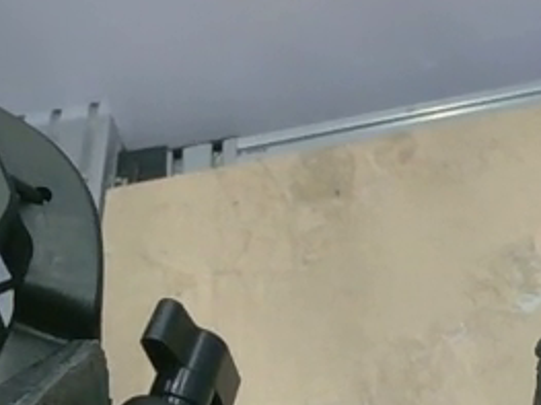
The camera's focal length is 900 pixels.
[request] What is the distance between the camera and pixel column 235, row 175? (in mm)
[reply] 597 mm
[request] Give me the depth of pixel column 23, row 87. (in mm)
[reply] 656 mm
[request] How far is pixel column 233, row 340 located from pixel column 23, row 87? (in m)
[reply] 0.270 m
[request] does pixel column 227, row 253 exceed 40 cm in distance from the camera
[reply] yes
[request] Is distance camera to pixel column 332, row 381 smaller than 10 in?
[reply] no
